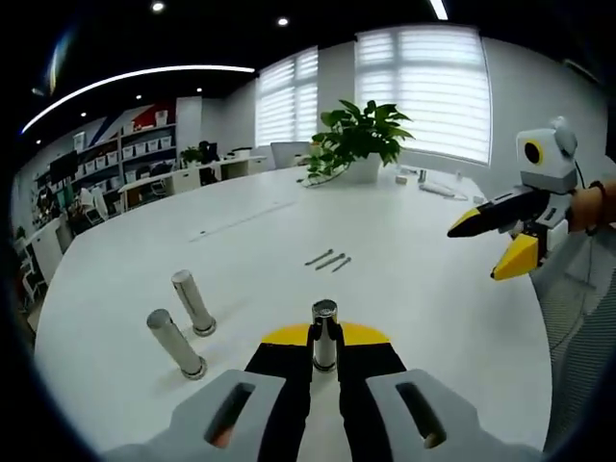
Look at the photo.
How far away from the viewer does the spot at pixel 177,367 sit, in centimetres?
11.6
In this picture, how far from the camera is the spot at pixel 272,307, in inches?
7.9
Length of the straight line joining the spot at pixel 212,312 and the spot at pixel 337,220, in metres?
0.303
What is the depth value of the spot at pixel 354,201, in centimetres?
55.9
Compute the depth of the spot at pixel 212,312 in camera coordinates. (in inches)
7.3
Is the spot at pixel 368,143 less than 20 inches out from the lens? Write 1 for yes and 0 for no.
0
